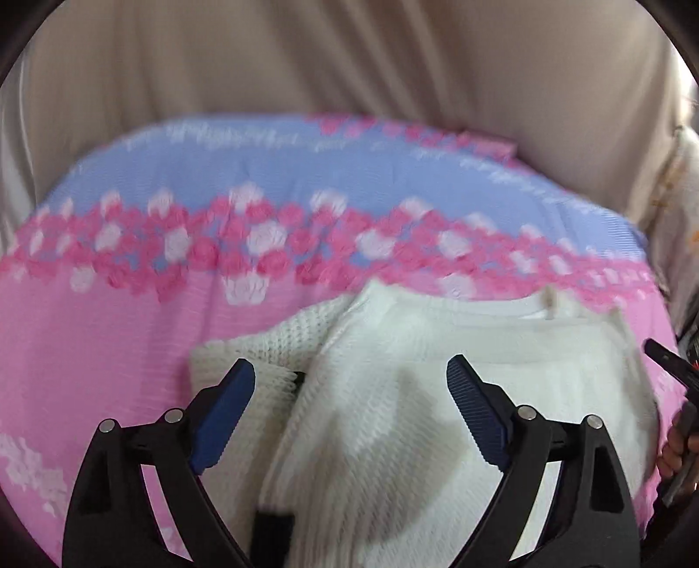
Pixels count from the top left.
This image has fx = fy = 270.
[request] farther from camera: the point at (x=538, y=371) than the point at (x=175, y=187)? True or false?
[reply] false
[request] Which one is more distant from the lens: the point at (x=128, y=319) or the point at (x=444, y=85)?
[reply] the point at (x=444, y=85)
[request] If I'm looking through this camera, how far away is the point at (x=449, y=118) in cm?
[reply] 41.5 cm
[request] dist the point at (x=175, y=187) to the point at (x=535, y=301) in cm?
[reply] 42.0 cm
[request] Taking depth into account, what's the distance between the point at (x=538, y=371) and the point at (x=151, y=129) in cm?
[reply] 56.2 cm
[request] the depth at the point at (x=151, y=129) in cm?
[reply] 27.6 cm
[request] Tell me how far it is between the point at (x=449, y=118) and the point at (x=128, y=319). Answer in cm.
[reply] 56.7 cm
